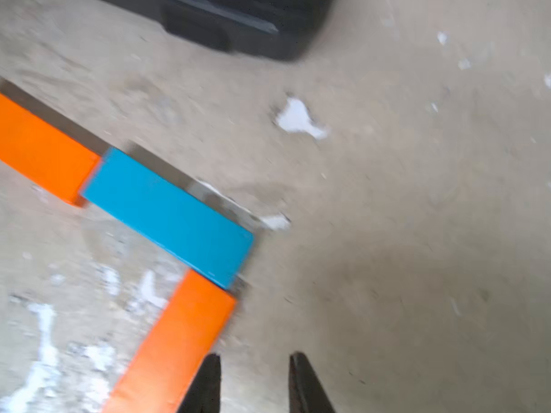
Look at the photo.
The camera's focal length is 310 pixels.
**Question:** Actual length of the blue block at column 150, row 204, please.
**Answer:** 9.0 cm

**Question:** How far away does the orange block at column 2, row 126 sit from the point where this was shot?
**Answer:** 16.7 cm

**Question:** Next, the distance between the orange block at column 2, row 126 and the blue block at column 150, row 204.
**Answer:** 9.3 cm

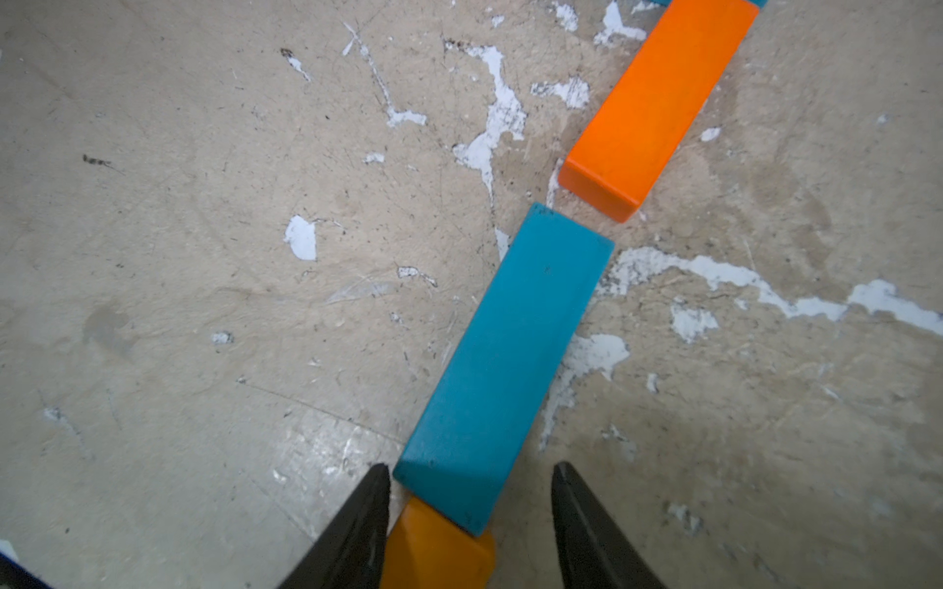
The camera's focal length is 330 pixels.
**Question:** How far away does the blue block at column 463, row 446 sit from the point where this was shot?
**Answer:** 9.4 cm

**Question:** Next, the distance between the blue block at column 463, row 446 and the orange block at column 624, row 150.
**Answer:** 10.2 cm

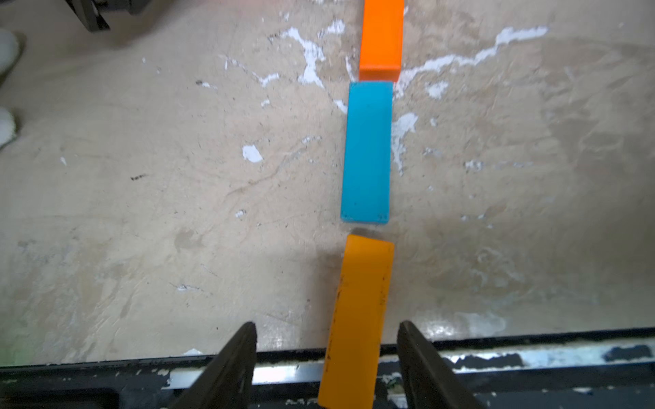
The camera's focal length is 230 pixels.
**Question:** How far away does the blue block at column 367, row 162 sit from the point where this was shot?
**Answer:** 14.6 cm

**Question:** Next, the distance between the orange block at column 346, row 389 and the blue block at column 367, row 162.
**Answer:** 12.0 cm

